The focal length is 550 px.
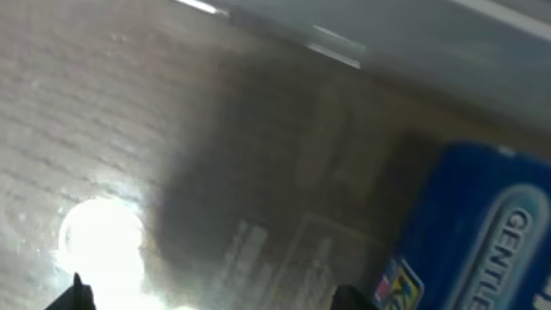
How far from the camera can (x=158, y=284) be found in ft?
0.395

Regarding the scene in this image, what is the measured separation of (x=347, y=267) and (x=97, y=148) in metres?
0.060

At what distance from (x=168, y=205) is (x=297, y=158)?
0.098 ft

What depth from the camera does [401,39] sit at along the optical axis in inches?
4.55

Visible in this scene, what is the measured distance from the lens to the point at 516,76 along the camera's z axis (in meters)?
0.118

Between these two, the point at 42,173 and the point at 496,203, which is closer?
the point at 496,203

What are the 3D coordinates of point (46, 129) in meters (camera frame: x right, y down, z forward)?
(-0.051, -0.005, 0.115)

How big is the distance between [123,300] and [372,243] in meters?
0.057

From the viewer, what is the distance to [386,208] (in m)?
0.120

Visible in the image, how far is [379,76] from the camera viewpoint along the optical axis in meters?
0.116

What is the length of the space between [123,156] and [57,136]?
0.015 metres

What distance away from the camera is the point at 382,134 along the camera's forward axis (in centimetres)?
11.8

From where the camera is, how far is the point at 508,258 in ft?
0.283

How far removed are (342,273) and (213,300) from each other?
0.095 feet

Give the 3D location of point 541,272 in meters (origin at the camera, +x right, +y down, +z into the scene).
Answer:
(0.039, 0.017, 0.087)

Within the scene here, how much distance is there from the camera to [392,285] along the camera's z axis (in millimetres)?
101

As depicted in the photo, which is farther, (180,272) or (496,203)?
(180,272)

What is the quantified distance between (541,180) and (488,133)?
0.116 ft

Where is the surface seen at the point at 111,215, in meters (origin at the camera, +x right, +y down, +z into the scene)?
(-0.037, 0.013, 0.118)

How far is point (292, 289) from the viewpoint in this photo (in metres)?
0.122
